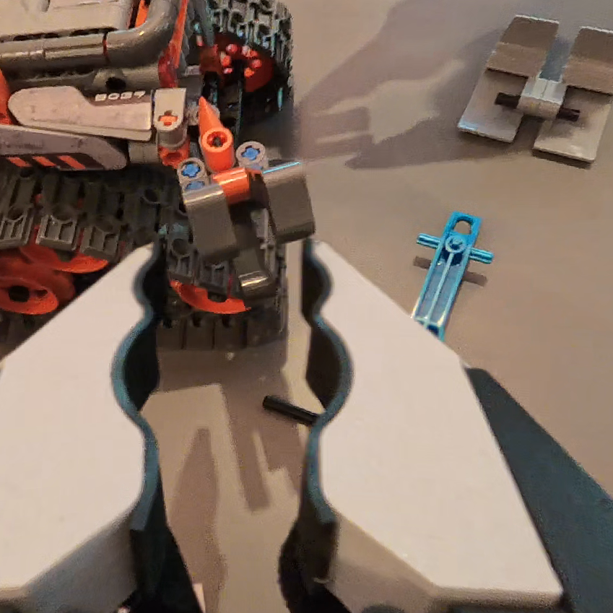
(1) How do the grey tabletop located at <592, 292> and pixel <61, 490> compare, which is closer to the camera? Return JSON.
Solution: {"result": "pixel <61, 490>"}
(2) In three-dimensional space, how far apart are pixel <525, 254> and the grey tabletop located at <592, 292>? Answer in cm. Return JSON.
Solution: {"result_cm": 2.7}
(3) what is distance between pixel <393, 575> and the tracked toy vehicle located at <60, 81>
Answer in cm. Return JSON.
Solution: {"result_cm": 14.3}
(4) Work out which of the tracked toy vehicle located at <60, 81> and pixel <538, 316> is closer to the camera. Return JSON.
Solution: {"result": "tracked toy vehicle located at <60, 81>"}
(5) Is it pixel <465, 579> or pixel <525, 254> that's farther from the camera? Return JSON.
Solution: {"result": "pixel <525, 254>"}
